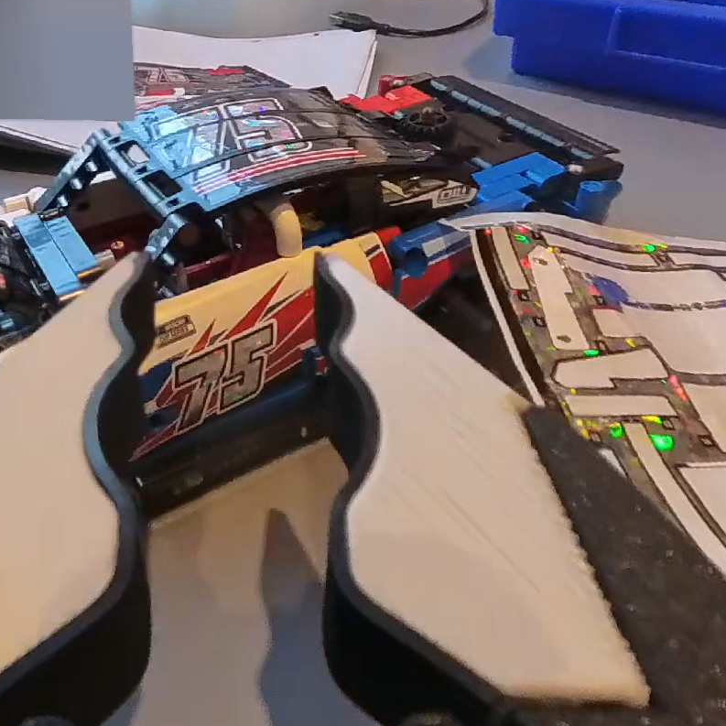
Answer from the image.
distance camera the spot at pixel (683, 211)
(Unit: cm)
33.8
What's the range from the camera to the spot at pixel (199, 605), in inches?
7.4
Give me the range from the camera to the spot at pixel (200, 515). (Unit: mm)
208
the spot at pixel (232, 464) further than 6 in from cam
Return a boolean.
true
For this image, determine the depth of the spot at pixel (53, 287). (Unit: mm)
199
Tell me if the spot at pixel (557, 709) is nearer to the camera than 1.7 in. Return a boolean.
false
